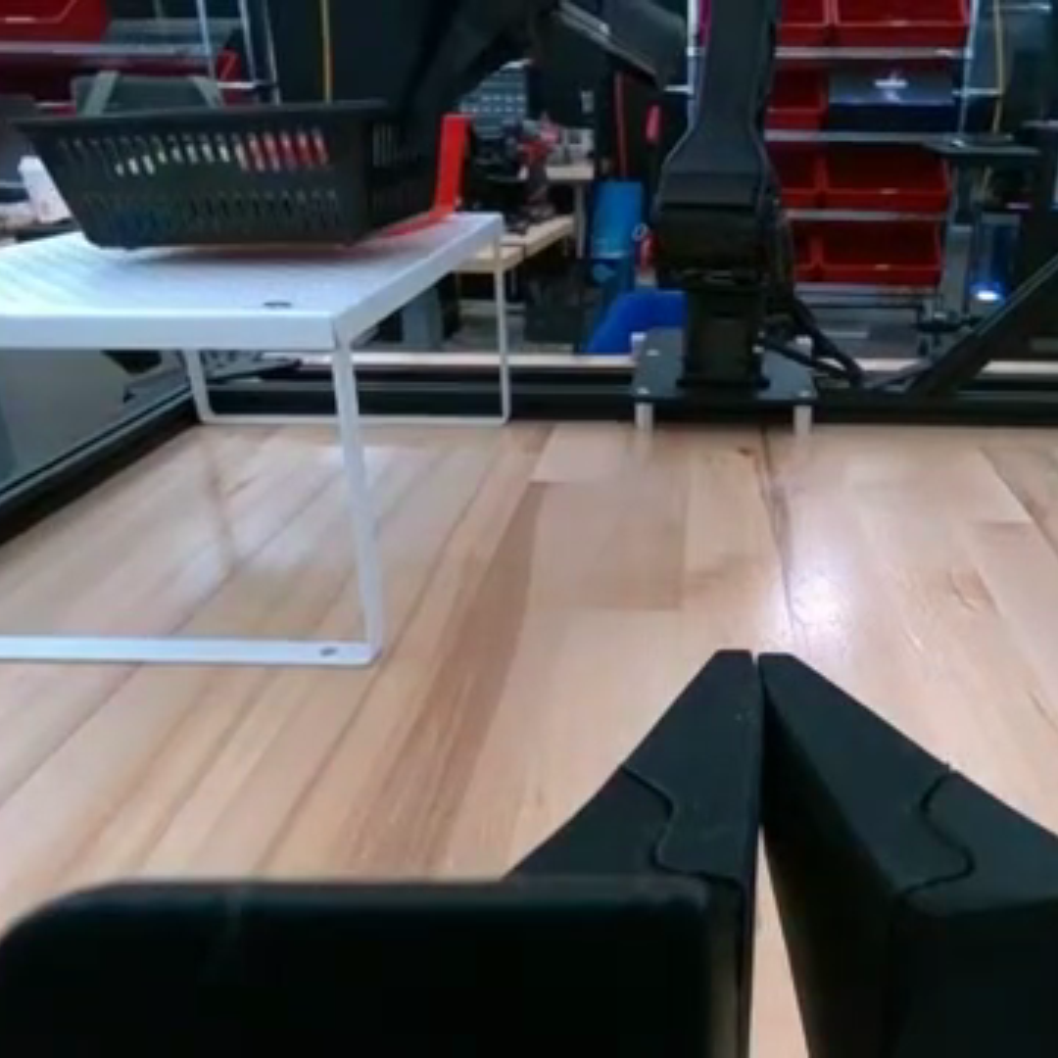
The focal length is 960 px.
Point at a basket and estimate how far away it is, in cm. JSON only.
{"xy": [257, 174], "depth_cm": 39.8}
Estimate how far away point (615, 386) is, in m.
0.679
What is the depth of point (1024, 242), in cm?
334.5
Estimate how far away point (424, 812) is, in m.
0.296
